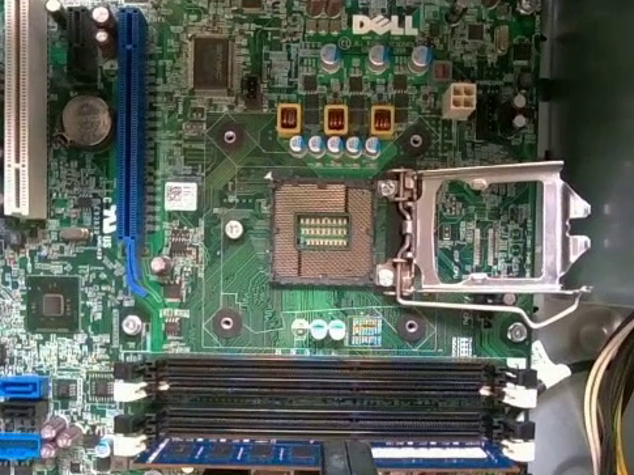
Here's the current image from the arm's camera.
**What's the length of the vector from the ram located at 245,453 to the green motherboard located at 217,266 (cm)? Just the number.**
7.4

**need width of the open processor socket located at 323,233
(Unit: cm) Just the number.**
4.0

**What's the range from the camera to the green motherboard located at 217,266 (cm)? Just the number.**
21.0

